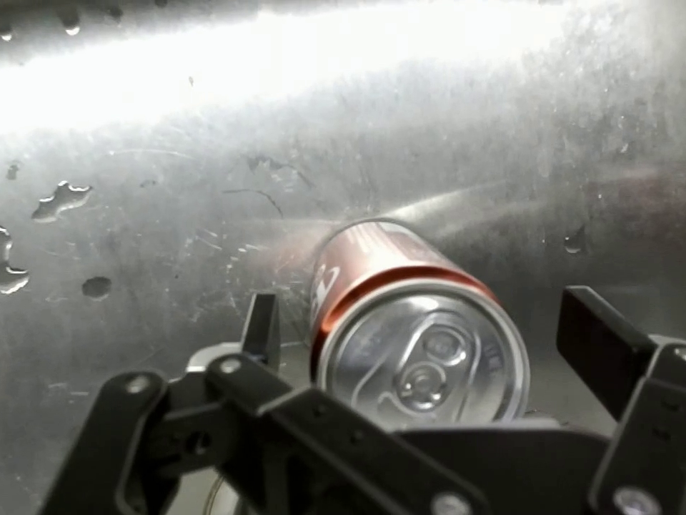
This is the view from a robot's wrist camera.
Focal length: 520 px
> Next: the point at 609,463 or the point at 481,279, which is closer to the camera? Reply in plain English.
I'd say the point at 609,463.
> Any idea how far the sink @ 288,64 is from the point at 609,463? Reply in plain English.
About 6.9 inches apart.
> Give me the range from the camera to the sink @ 288,64. Reply in plain English.
I'd estimate 8.1 inches.
> Need depth of the point at 160,73 from the camera. Reply in plain English.
Its depth is about 7.9 inches.
> depth of the point at 243,287
Reply in plain English.
The depth is 8.6 inches.
> How far into the scene is the point at 133,44, counting from the camera? Reply in plain English.
About 7.8 inches from the camera.
> Measure the straight-line distance from the point at 434,195 to the point at 481,279. Reply in plain English.
Looks like 1.6 inches.
